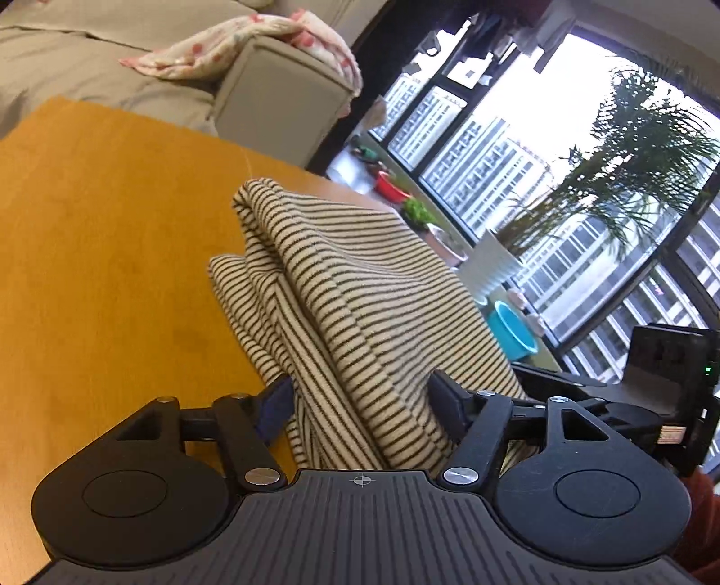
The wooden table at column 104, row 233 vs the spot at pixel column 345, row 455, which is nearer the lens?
The spot at pixel column 345, row 455

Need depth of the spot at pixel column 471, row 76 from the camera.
247.9 centimetres

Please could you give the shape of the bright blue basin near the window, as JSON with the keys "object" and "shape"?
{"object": "bright blue basin", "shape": "round"}

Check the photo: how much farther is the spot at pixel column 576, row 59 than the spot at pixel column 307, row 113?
98.6 centimetres

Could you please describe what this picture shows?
A dark gripper holds a folded striped cloth over an orange-brown wooden surface, with a beige sofa, potted plants and large windows facing tall buildings in the background.

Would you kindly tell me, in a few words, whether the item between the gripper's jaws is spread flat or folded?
Folded and bunched up

